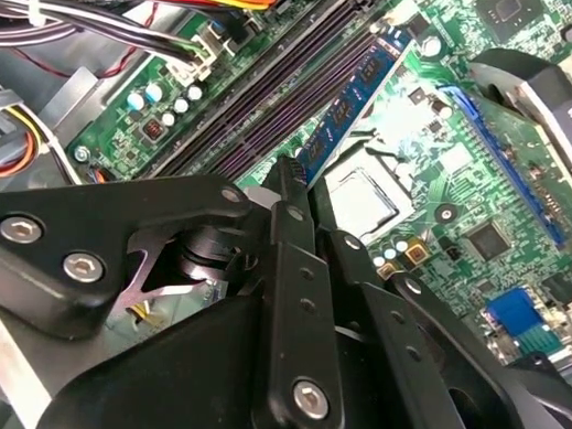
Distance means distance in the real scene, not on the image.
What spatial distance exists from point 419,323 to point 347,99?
0.274 feet

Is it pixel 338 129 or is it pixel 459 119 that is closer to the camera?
pixel 338 129

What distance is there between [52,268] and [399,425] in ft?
0.206

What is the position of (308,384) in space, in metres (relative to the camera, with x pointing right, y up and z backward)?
(0.003, -0.026, -0.068)

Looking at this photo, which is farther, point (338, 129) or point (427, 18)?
point (427, 18)

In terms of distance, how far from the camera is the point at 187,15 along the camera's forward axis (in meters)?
0.190

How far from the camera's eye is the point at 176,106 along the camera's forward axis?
0.637ft

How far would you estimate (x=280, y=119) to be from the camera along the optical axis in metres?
0.206

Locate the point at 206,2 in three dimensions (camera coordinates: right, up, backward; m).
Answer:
(-0.027, 0.071, -0.145)

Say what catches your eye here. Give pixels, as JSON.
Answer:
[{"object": "blue stick", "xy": [355, 87]}]

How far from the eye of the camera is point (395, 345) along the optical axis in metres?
0.088

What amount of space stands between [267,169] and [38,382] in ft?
0.551

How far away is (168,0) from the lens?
0.140 m

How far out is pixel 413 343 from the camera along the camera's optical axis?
0.299ft

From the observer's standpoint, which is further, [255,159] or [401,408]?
[255,159]

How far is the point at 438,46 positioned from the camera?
194mm

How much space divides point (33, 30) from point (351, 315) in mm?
139

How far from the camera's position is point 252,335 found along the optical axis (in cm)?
8.1
